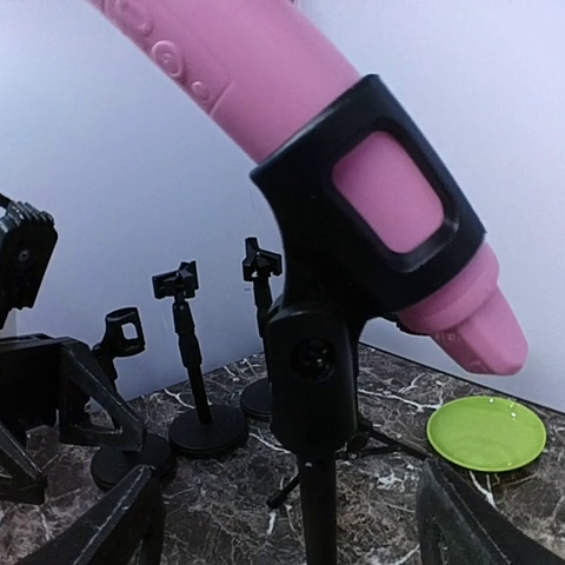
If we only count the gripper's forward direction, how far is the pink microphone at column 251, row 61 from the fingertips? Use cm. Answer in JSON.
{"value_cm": 2.2}
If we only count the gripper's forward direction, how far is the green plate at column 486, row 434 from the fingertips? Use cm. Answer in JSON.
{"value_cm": 25.0}
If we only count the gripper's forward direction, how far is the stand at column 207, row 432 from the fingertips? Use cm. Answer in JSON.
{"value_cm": 29.9}
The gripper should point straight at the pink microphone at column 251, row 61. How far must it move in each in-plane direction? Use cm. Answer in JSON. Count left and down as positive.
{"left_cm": 0.8, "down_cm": -9.6}
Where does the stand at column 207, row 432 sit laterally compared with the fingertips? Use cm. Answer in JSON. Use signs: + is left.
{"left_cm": 10.8}
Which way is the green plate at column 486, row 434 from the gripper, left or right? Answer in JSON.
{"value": "right"}
